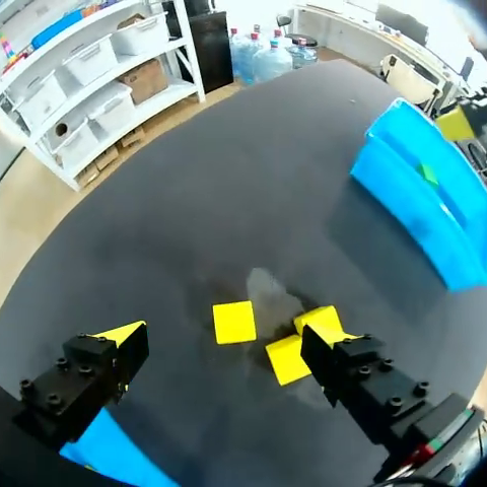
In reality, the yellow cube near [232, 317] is 31 mm wide.
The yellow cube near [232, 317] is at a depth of 159 mm.
